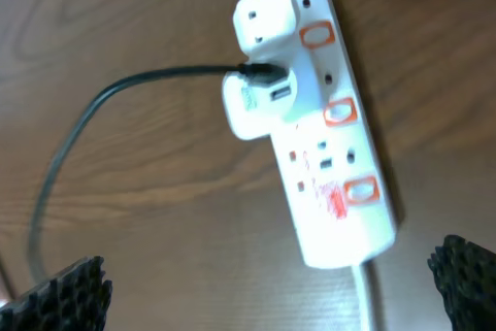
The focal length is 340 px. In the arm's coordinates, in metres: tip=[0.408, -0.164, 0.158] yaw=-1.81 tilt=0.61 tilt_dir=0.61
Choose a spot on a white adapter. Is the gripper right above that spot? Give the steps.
White adapter: at (302, 108)
Spot straight below the gripper: (358, 199)
Offset right in the image: about -0.029 m
Offset up in the image: about 0.058 m
Image right, in the arm's axes = (cos(yaw), sin(yaw)) = (cos(-1.81), sin(-1.81)) = (-0.237, -0.972)
Image up, in the arm's axes = (-sin(yaw), cos(yaw)) = (0.972, -0.237)
Move = offset right * image right + offset up * image up = -0.029 * (-0.237, -0.972) + 0.058 * (0.972, -0.237) = (0.063, 0.014) m
Goal = tip + move = (0.408, -0.164) + (0.063, 0.014) = (0.471, -0.150) m
Distance to move = sqrt(0.063^2 + 0.014^2) = 0.065 m
Lined up (within 0.02 m)? 0.065 >= 0.02, so no
